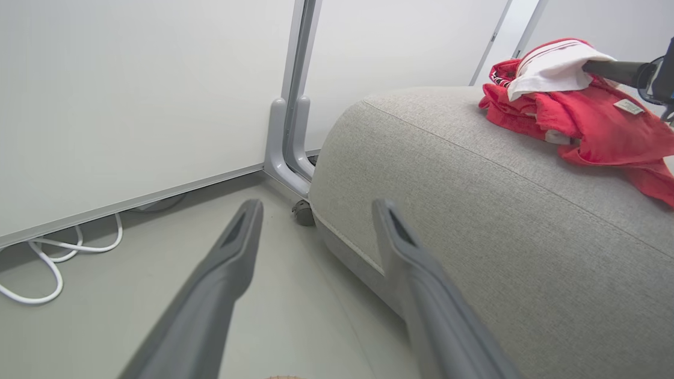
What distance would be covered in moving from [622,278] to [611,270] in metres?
0.01

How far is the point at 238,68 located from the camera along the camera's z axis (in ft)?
1.77

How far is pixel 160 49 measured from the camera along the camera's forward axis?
425 mm

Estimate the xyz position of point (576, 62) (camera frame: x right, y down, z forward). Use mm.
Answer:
(266, -141, 322)

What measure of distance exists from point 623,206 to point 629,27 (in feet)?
3.75

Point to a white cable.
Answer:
(59,283)

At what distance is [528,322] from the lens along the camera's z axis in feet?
1.03

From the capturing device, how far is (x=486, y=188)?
33.2cm

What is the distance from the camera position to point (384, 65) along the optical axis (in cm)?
86.3

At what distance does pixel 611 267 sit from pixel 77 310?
66.0cm

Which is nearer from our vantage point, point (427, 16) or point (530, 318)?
point (530, 318)

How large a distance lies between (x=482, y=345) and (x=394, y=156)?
35.5 cm

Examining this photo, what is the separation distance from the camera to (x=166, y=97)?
0.47m

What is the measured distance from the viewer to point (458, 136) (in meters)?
0.37

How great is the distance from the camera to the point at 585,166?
0.32 metres

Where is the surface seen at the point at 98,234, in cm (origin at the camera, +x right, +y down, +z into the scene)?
(-44.3, 8.4, 52.2)

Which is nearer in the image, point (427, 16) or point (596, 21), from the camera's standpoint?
point (427, 16)

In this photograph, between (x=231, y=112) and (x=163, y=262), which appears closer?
(x=163, y=262)
